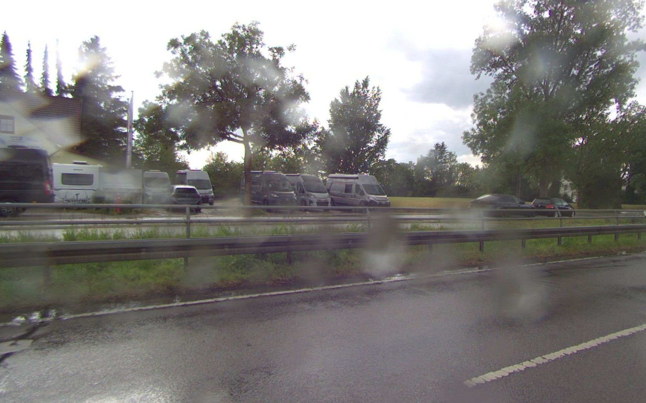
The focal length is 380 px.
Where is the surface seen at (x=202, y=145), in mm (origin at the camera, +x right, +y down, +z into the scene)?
(-7715, -3411, 24052)

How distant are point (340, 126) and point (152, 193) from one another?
63.0 ft

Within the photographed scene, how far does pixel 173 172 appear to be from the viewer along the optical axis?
58397 mm

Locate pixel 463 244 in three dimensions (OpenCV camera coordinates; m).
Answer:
(4.28, 1.25, 11.39)

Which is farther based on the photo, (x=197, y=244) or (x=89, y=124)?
(x=89, y=124)

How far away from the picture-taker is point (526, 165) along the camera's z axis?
3854 centimetres

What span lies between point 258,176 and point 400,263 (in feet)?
56.5

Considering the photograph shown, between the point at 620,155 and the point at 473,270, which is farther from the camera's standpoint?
the point at 620,155

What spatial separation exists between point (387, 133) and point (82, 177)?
2673 centimetres

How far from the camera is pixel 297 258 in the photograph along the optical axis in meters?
7.93

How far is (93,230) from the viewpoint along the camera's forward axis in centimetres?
803

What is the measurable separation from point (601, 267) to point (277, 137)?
53.7 ft

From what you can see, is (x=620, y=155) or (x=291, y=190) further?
(x=620, y=155)

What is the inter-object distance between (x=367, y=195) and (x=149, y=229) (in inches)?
733

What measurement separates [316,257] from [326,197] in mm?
17994

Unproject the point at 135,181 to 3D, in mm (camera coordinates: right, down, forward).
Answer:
(-10086, -1025, 20373)

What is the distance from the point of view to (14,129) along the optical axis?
83.3ft

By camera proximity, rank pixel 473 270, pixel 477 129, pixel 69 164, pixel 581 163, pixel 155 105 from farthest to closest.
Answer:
pixel 581 163 → pixel 477 129 → pixel 69 164 → pixel 155 105 → pixel 473 270

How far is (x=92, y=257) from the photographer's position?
18.7 ft

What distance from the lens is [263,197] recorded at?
78.4ft

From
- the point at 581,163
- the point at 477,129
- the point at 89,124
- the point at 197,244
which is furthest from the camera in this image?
the point at 581,163

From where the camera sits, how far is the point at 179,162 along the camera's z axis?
6013 centimetres

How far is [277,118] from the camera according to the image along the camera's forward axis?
20.5 metres
